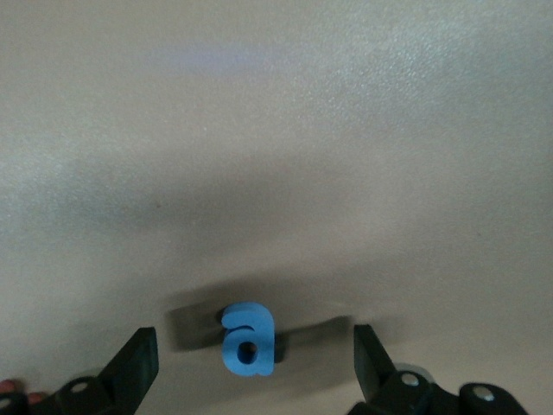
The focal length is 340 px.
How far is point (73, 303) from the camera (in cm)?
15.2
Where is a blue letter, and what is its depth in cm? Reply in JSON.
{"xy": [248, 345], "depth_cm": 15.6}
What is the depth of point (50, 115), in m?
0.14
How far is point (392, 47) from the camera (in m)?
0.13
